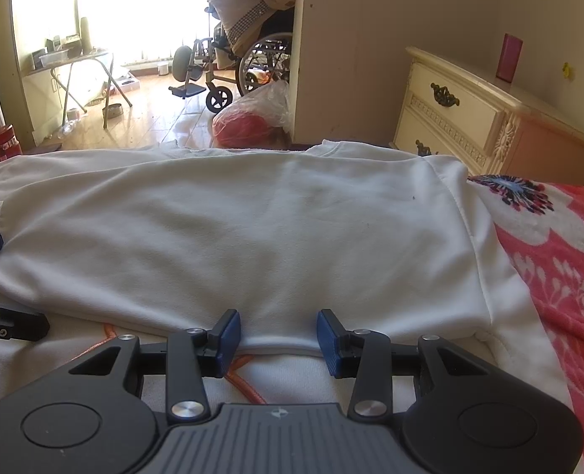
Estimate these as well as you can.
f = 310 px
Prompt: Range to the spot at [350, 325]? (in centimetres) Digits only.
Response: 15.4

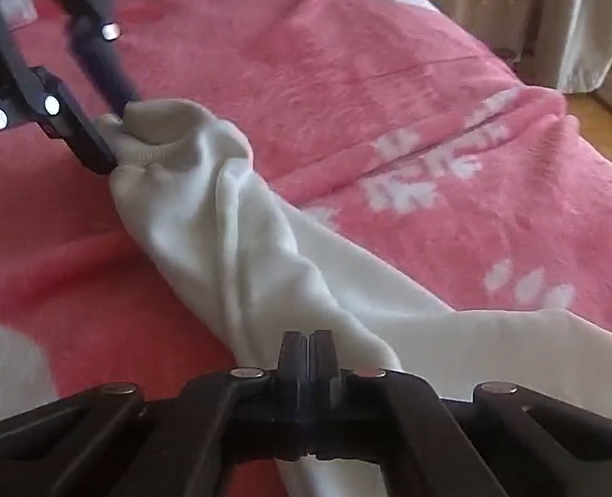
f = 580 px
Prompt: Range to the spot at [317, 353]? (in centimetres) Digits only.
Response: 12.2

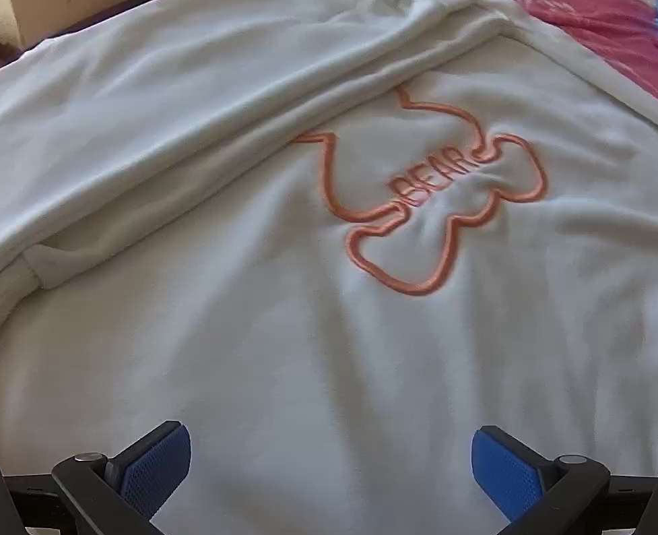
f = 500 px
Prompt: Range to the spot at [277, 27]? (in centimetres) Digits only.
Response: 29.8

